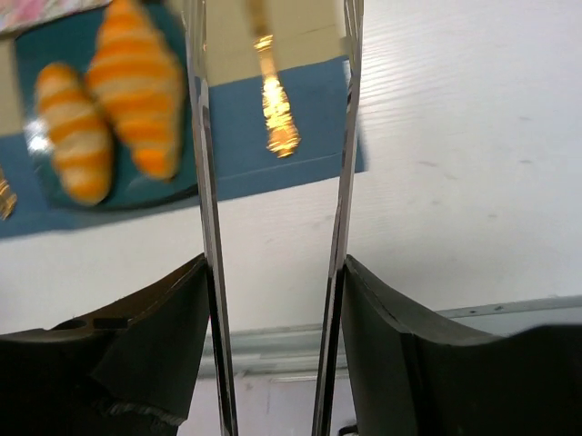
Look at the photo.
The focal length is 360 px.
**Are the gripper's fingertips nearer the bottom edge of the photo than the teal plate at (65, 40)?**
Yes

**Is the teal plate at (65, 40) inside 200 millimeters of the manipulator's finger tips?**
No

